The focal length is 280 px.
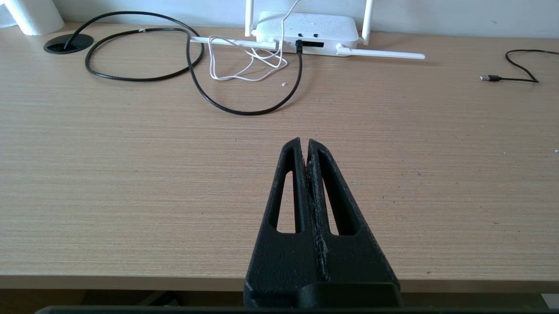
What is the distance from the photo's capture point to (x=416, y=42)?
0.595m

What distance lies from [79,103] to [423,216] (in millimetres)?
503

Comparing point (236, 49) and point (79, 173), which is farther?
point (236, 49)

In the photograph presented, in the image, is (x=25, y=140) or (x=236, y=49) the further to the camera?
(x=236, y=49)

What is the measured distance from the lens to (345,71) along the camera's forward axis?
0.512 m

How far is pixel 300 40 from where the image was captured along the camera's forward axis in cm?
53.3

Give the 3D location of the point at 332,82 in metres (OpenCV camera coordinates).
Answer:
(0.090, -0.137, 0.487)

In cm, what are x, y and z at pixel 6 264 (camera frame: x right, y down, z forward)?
(-26.0, 9.8, 26.8)

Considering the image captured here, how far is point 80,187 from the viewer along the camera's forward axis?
32.5cm

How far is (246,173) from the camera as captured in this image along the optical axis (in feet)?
1.133

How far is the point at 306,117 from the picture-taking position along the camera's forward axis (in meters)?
0.422

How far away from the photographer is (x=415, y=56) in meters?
0.525

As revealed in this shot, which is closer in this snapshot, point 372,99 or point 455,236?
point 455,236

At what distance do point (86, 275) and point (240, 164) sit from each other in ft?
0.628

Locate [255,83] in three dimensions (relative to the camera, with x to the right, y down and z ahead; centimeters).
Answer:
(-4.2, -13.2, 47.5)

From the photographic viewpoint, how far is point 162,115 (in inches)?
16.17

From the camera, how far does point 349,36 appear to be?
21.17 inches

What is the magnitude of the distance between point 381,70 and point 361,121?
0.514 ft

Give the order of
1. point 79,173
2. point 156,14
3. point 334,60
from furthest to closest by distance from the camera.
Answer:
point 156,14 → point 334,60 → point 79,173

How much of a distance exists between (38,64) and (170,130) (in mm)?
326

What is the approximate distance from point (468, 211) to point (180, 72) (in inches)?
18.68

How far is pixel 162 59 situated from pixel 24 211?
33.1 centimetres

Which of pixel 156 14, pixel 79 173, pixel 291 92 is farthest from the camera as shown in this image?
pixel 156 14
